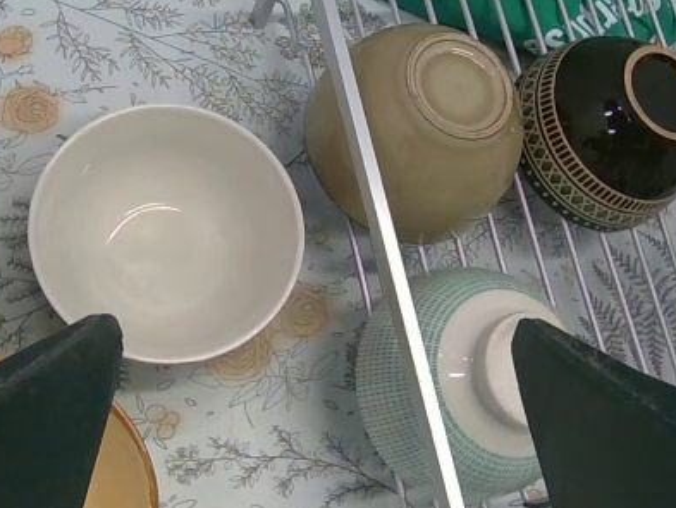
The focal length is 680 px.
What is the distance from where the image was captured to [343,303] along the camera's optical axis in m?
0.368

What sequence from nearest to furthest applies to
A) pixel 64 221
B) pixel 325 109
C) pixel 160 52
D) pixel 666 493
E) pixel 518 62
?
1. pixel 666 493
2. pixel 64 221
3. pixel 325 109
4. pixel 160 52
5. pixel 518 62

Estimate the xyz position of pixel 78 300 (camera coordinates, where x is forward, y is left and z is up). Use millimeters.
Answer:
(289, 113, -20)

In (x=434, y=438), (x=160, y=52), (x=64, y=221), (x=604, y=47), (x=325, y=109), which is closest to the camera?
(x=434, y=438)

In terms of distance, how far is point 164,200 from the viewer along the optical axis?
33.4 centimetres

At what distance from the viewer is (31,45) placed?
0.351 metres

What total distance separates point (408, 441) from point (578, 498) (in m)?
0.186

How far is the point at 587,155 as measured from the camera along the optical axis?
0.347 metres

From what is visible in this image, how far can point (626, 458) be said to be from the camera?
97 mm

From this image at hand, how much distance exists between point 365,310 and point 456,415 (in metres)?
0.106

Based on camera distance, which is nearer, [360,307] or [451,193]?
[451,193]

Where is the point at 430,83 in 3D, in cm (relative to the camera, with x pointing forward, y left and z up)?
(29.8, -4.1, 7.5)

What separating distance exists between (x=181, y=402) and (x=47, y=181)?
0.123 metres

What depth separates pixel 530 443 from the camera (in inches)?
10.98

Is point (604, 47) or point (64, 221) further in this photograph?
point (604, 47)

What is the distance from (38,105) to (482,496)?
0.287 m

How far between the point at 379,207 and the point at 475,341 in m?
0.068

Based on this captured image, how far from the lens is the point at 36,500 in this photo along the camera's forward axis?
0.351 feet

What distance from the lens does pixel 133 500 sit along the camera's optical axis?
0.831 feet

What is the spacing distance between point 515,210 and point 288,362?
174mm

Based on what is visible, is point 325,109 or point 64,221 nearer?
point 64,221

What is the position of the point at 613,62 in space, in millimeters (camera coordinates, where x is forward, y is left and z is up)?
(344, -140, 97)

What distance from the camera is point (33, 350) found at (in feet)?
0.384
